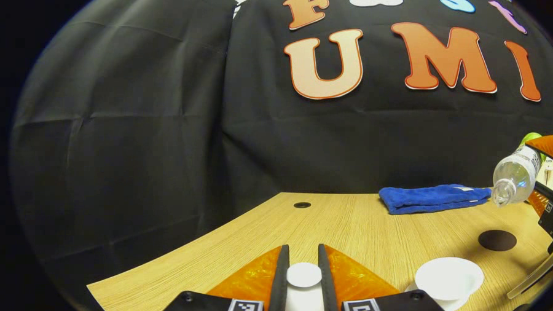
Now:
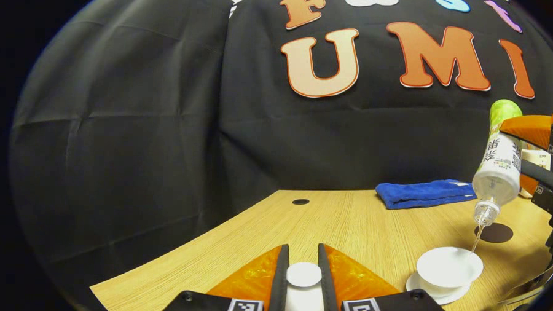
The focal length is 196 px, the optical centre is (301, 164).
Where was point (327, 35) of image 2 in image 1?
[331, 36]
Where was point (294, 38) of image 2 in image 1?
[297, 39]
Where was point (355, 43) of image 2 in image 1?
[359, 44]
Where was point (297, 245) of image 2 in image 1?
[298, 247]
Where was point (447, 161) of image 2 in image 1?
[452, 166]
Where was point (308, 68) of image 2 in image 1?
[311, 69]
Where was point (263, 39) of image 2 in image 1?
[266, 40]
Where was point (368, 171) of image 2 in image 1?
[371, 175]
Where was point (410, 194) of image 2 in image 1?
[414, 199]
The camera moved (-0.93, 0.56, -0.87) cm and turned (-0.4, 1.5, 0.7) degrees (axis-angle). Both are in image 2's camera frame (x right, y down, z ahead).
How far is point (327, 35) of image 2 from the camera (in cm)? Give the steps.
Same point in image 1: (331, 36)
Lens distortion: too large to triangulate
Depth by eye ≈ 65.3 cm
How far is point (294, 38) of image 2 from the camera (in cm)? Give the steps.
Same point in image 1: (297, 39)
Lens distortion: too large to triangulate
Depth by eye ≈ 71.2 cm
